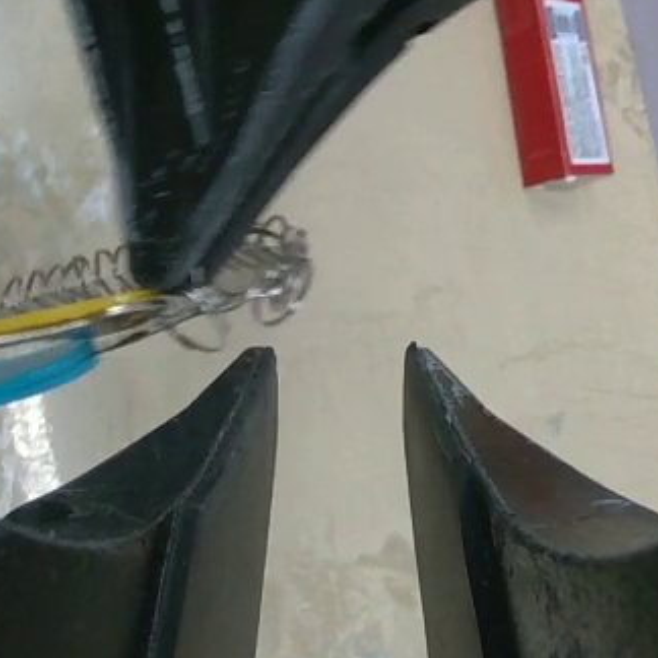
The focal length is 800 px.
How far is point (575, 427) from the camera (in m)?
0.570
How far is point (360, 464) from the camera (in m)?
0.479
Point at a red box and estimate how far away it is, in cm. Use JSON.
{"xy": [561, 133], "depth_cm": 54.9}
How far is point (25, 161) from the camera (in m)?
0.407
